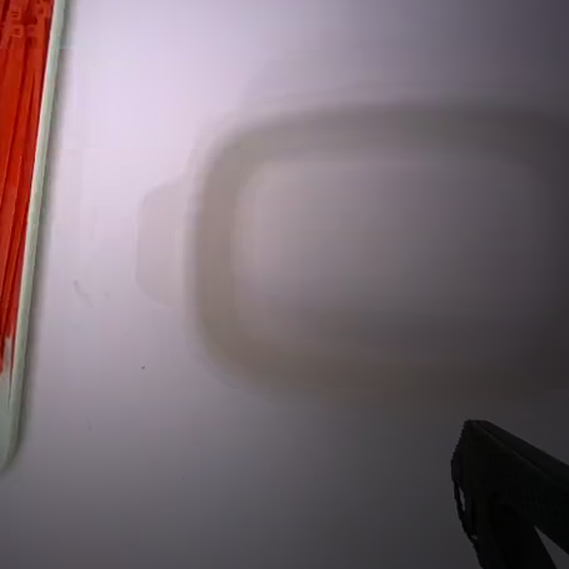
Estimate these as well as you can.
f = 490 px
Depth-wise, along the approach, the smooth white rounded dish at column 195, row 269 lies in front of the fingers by 15.4cm.
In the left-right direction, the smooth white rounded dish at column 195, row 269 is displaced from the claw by 1.4cm left.
